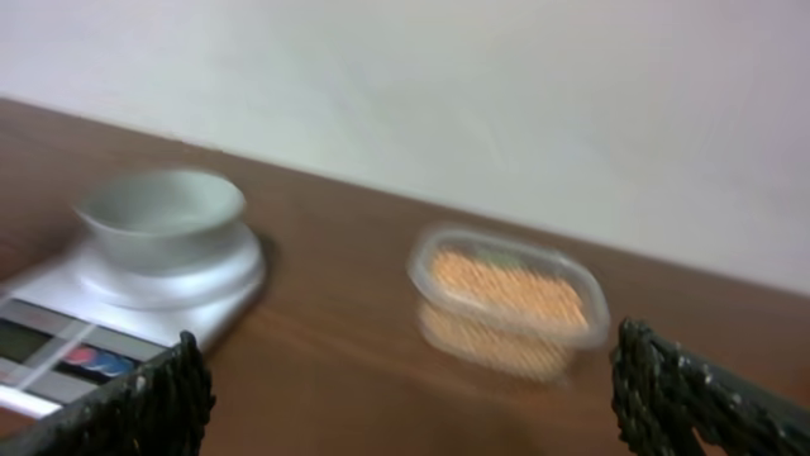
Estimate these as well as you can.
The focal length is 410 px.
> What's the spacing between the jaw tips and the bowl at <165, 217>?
around 37.0 cm
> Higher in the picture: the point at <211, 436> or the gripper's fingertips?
the gripper's fingertips
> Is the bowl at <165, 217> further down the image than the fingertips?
no
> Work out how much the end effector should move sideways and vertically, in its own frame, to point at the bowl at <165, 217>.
left 22.5 cm / down 8.2 cm
